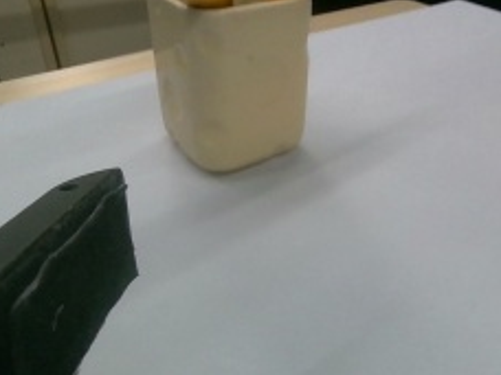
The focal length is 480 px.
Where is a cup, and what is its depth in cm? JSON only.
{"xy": [231, 51], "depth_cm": 26.1}
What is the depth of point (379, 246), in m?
0.261
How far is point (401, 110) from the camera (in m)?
0.396
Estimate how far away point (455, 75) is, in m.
0.465
